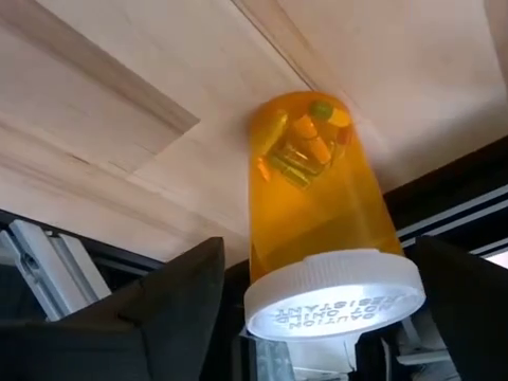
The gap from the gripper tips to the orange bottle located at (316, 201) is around 2.5 cm.
